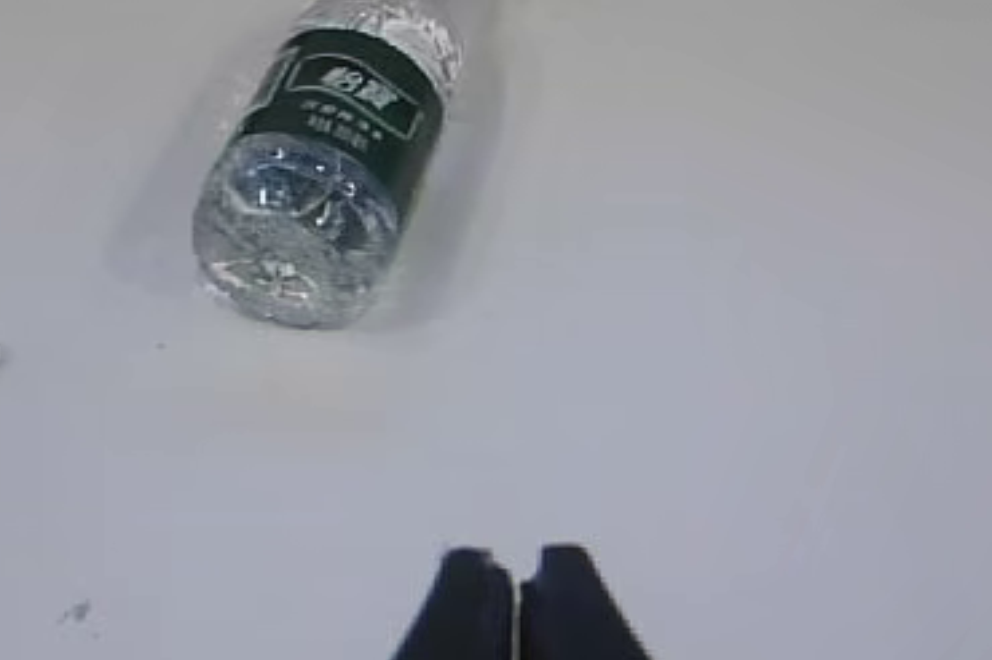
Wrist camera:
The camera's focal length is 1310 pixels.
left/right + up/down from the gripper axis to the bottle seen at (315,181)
2.1 inches to the left / 2.1 inches down
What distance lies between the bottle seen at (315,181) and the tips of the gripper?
11.3 inches
